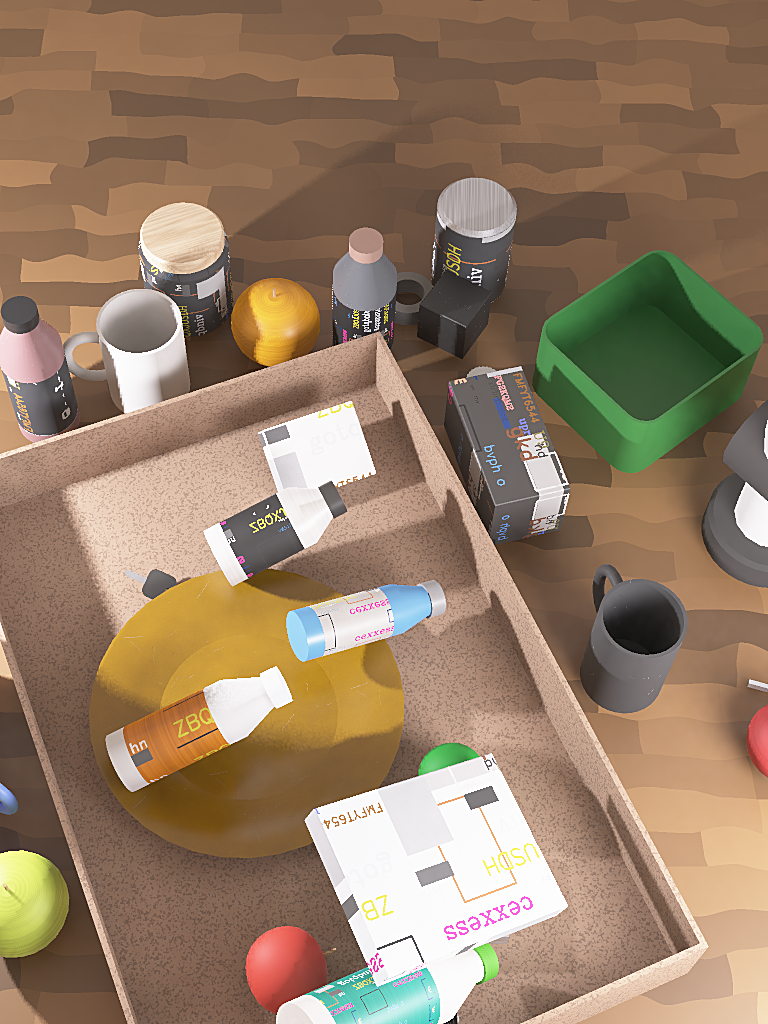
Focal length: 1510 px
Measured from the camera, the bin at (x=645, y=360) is 1.4 m away.
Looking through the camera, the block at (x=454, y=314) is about 1.4 m away.
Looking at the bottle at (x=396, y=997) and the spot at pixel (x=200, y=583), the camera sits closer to the bottle at (x=396, y=997).
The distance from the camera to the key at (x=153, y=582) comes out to 1.3 m.
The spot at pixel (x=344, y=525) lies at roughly 1.3 m from the camera.
